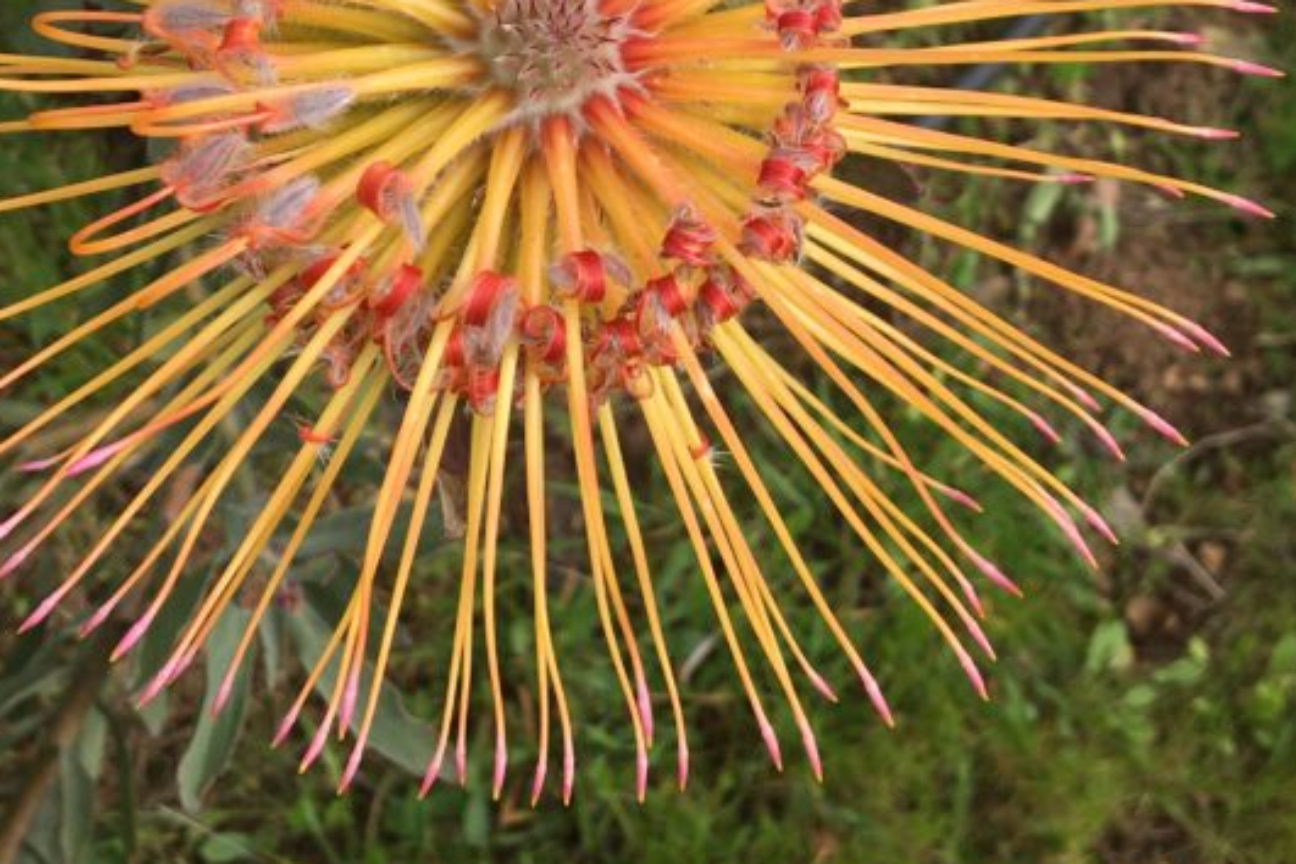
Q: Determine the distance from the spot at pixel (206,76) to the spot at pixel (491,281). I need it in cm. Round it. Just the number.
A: 3
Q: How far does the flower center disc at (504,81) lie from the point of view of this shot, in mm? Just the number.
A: 258
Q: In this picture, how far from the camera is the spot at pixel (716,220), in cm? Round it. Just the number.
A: 26
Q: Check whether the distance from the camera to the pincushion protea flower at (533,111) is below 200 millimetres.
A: no
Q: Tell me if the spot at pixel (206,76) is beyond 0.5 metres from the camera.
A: no
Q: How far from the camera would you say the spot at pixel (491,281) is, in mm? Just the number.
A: 251
